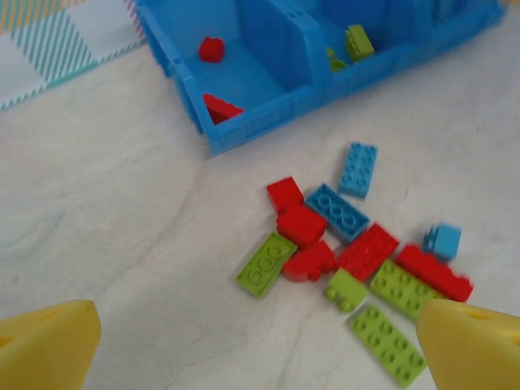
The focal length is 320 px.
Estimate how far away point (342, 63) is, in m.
0.437
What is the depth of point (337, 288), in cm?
28.0
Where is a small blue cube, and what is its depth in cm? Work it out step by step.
Pixel: (441, 241)
Edges: (437, 257), (446, 224)
Span in the image = sqrt((446 - 437)^2 + (257 - 224)^2) = 34 px
True span ≈ 3.3 cm
Distance from the camera = focal length * true span / span in the image = 320 * 3.3 / 34 = 31.1 cm
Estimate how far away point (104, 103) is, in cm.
47.5
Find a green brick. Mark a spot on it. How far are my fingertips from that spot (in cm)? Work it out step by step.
Where the fingertips would meet: pixel (258, 316), depth ≈ 9.3 cm
Green brick: pixel (262, 270), depth ≈ 31.7 cm
Forward = object depth - fingertip depth = 31.7 - 9.3 = 22.4 cm
Right of the fingertips ≈ 0.7 cm
Down from the fingertips ≈ 3.8 cm
Total distance = sqrt(forward^2 + right^2 + down^2) = sqrt(22.4^2 + 0.7^2 + 3.8^2) = 22.7 cm
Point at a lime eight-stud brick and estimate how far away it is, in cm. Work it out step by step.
Pixel: (398, 288)
Edges: (395, 308), (415, 278)
Span in the image = sqrt((415 - 395)^2 + (308 - 278)^2) = 36 px
True span ≈ 3.4 cm
Distance from the camera = focal length * true span / span in the image = 320 * 3.4 / 36 = 30.2 cm
